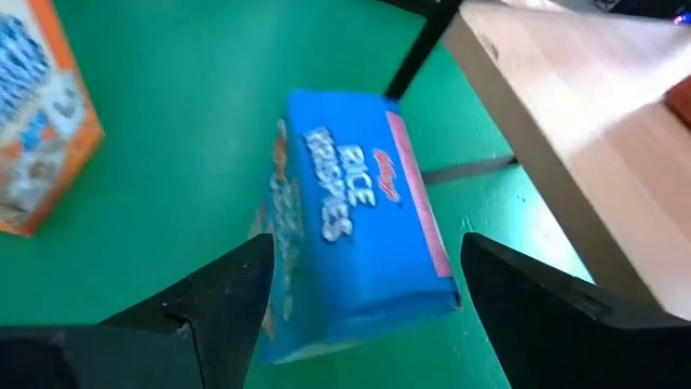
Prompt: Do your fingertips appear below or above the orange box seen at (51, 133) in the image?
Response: The fingertips appear below the orange box seen at (51, 133) in the image.

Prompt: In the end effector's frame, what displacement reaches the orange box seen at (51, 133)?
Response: Left by 6 inches, up by 1 inch and forward by 3 inches.

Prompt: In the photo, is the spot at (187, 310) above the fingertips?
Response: No.

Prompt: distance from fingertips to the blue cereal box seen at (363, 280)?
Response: ~1 inch.

